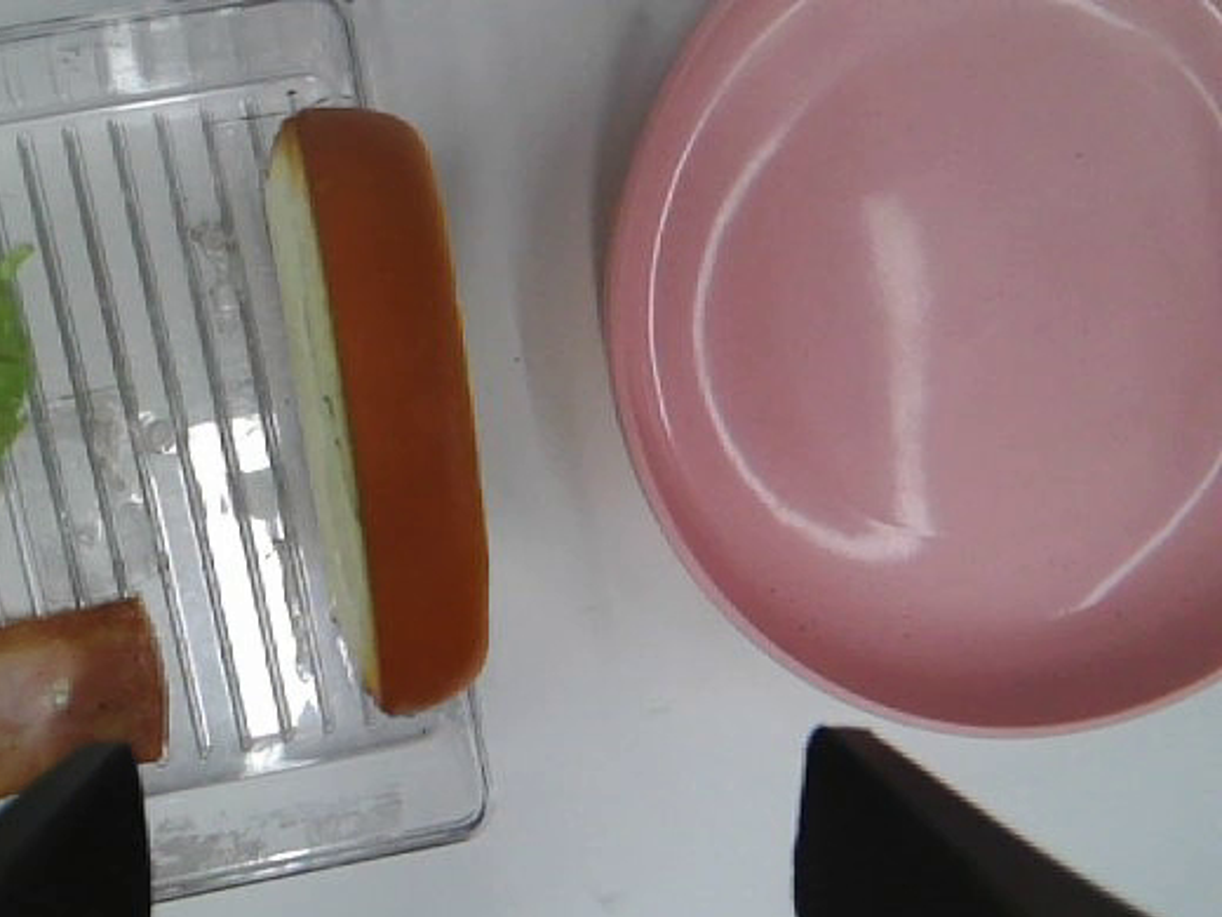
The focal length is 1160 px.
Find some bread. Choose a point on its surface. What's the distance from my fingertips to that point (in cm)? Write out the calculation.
Where the fingertips would meet: pixel (464, 818), depth ≈ 12.1 cm
Bread: pixel (388, 400), depth ≈ 16.1 cm
Forward = object depth - fingertip depth = 16.1 - 12.1 = 4.0 cm
Right of the fingertips ≈ -1.1 cm
Down from the fingertips ≈ -4.7 cm
Distance = sqrt(forward^2 + right^2 + down^2) = sqrt(4.0^2 + (-1.1)^2 + (-4.7)^2) = 6.3 cm
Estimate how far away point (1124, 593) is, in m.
0.313
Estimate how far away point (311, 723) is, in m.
0.308
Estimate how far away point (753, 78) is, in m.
0.289
